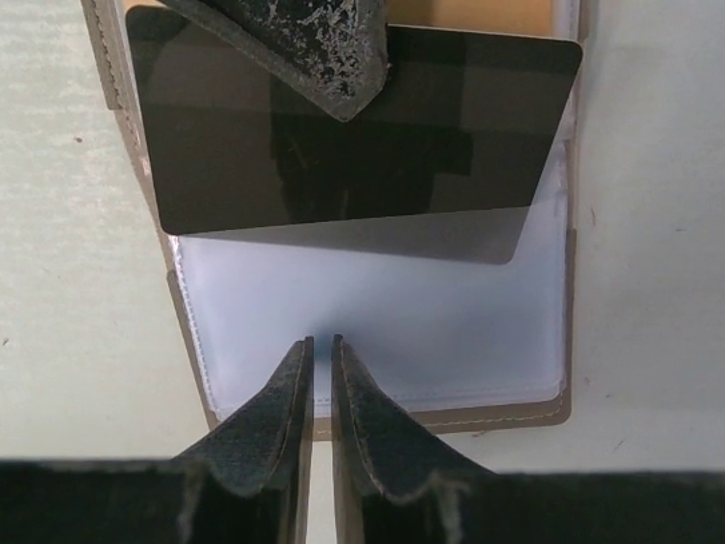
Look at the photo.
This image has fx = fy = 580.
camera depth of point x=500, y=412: 165 millimeters
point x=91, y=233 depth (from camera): 147 millimeters
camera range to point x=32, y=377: 164 millimeters
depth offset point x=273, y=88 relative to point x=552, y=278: -37 millimeters
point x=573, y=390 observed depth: 168 millimeters
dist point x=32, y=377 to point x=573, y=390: 159 millimeters
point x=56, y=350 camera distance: 161 millimeters
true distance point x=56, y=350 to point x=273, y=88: 105 millimeters
